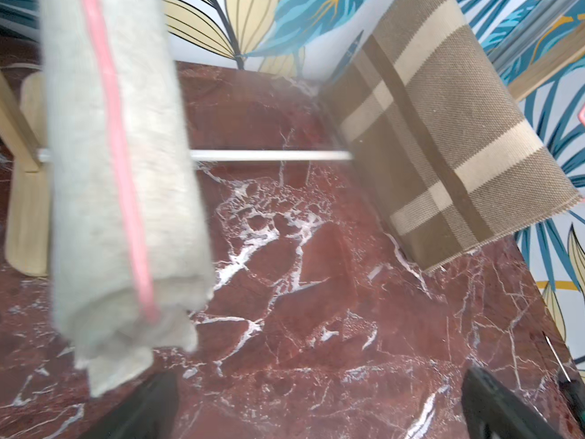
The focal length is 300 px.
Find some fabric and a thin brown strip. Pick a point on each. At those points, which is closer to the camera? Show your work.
Fabric: pixel (456, 164), depth: about 36.1 cm
Thin brown strip: pixel (373, 49), depth: about 41.8 cm
Depths: 36.1 < 41.8
Answer: fabric
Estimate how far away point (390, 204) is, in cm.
46.6
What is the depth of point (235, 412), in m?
0.300
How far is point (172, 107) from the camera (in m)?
0.138
